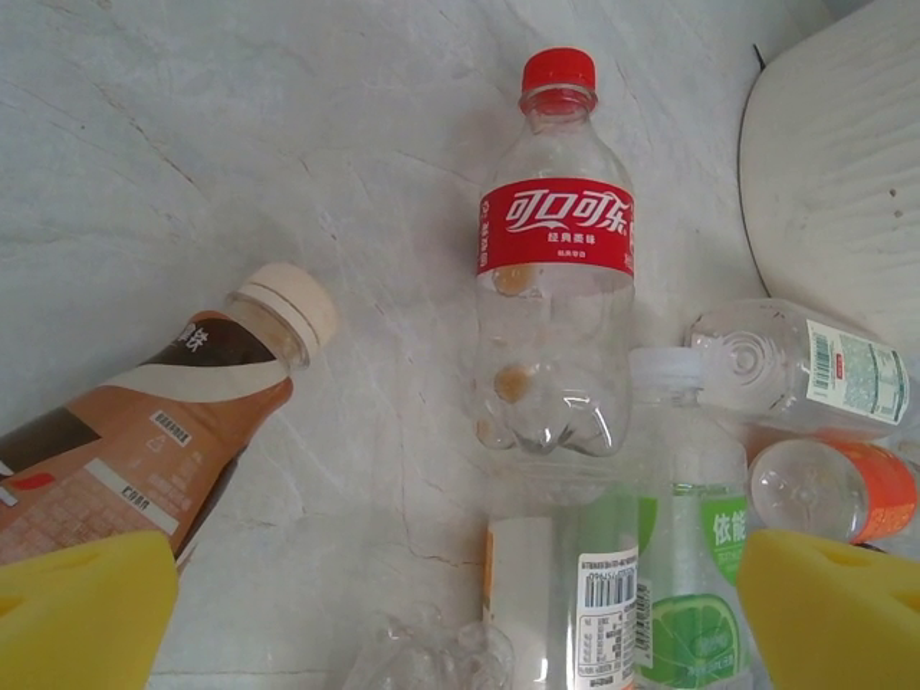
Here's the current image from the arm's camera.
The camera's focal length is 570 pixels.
From one end to the other, the red-labelled bottle at (555, 288) is roughly 15.8 cm.
Ranking the red-labelled bottle at (555, 288) and the brown bottle at (130, 431) by depth, the farther comes out as the red-labelled bottle.
Side to side, the width of the red-labelled bottle at (555, 288) is about 5.7 cm.
